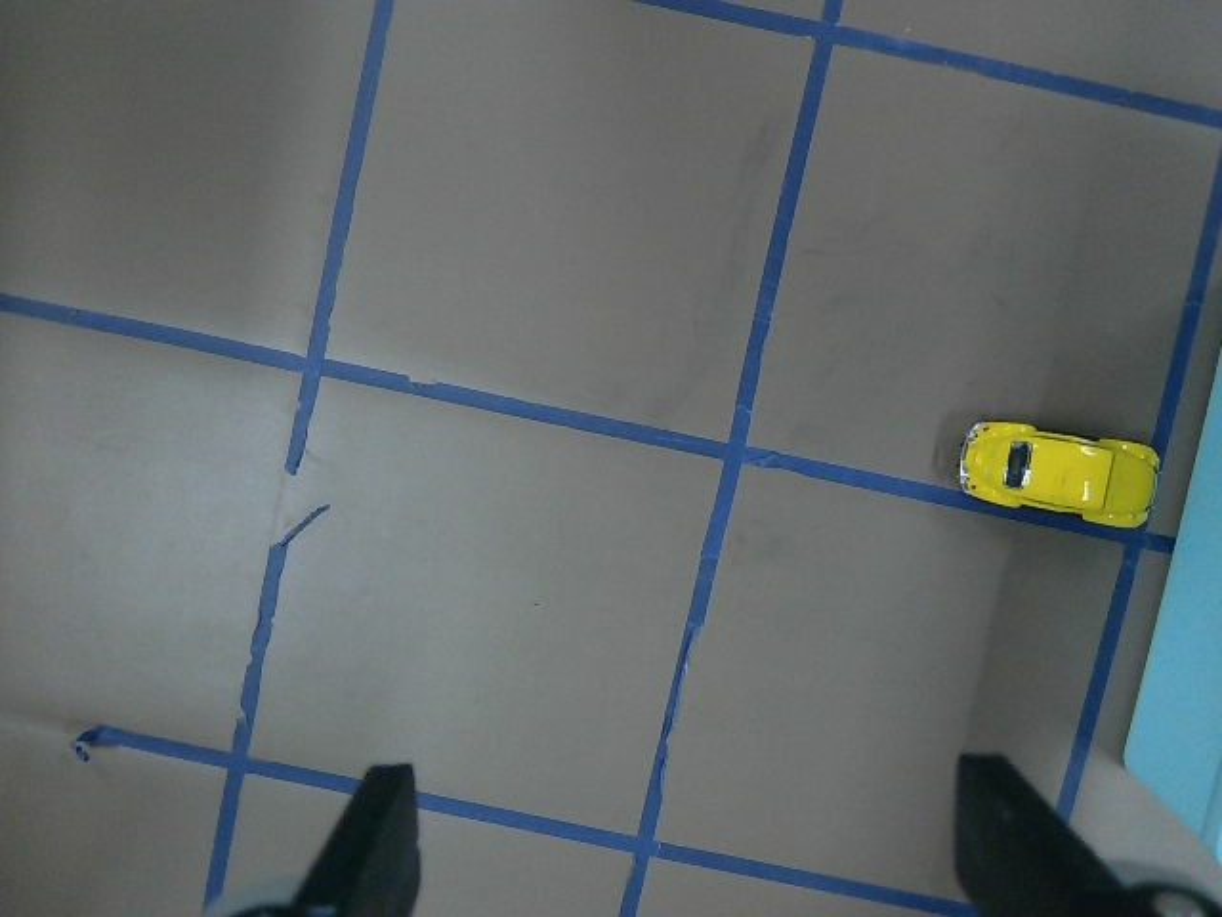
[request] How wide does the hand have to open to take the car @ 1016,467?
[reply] about 4.0 centimetres
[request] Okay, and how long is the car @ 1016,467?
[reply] about 10.5 centimetres
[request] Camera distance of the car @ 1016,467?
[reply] about 48.1 centimetres
